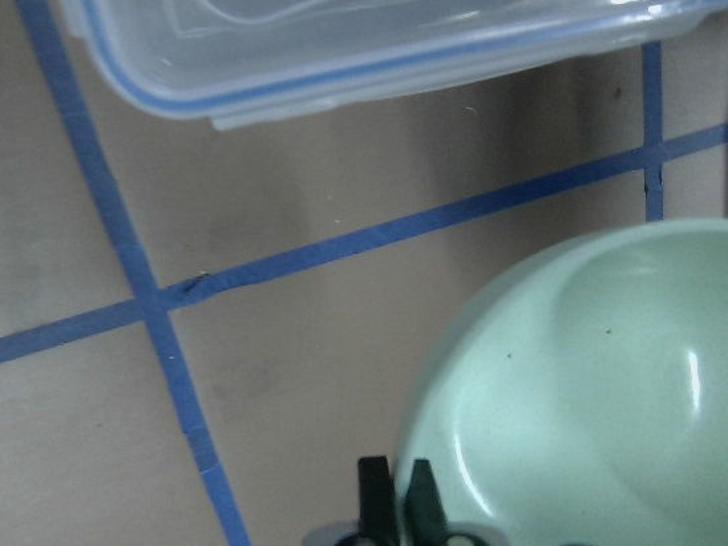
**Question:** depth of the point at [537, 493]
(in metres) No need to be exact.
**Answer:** 0.20m.

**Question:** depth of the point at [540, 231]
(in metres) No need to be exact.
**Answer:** 0.33m.

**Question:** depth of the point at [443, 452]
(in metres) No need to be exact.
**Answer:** 0.19m.

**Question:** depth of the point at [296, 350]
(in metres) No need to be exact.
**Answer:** 0.31m.

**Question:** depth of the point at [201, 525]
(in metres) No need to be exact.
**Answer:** 0.33m.

